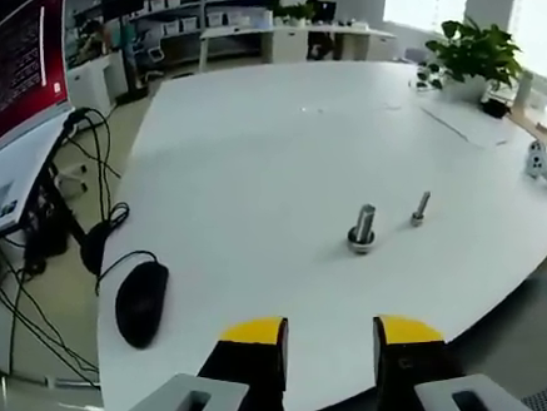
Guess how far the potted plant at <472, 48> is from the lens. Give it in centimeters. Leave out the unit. 65.9
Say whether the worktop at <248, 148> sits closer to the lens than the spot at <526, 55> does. Yes.
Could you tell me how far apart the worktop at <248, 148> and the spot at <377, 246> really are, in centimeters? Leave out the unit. 32.6
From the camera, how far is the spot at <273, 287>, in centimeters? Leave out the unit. 30.4
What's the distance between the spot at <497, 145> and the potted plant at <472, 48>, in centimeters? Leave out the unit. 46.7
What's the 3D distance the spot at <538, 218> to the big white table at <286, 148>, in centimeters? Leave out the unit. 55.2
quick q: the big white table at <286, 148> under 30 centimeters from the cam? No.
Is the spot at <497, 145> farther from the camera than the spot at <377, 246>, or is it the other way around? spot at <497, 145>
